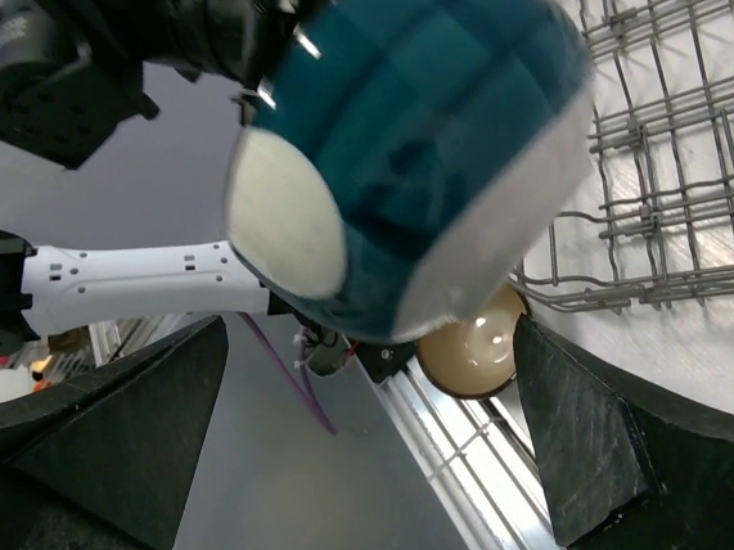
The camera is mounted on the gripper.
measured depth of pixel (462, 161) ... 0.108 meters
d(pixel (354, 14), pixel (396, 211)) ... 0.043 meters
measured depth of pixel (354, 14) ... 0.107 meters
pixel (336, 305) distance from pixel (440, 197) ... 0.038 meters
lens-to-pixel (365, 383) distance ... 0.559 meters
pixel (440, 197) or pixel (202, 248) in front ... Pixel (440, 197)
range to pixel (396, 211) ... 0.111 meters
